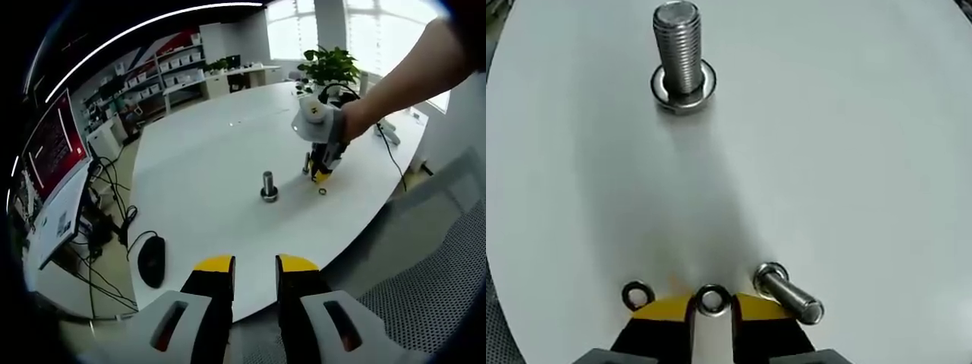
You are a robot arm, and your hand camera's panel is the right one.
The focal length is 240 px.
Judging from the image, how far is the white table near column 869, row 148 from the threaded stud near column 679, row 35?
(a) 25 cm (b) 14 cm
b
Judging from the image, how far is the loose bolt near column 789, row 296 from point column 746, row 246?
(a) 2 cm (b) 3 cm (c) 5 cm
c
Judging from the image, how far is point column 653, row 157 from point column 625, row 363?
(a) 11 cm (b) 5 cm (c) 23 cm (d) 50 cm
a
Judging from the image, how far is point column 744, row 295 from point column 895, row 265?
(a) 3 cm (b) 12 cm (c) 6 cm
b
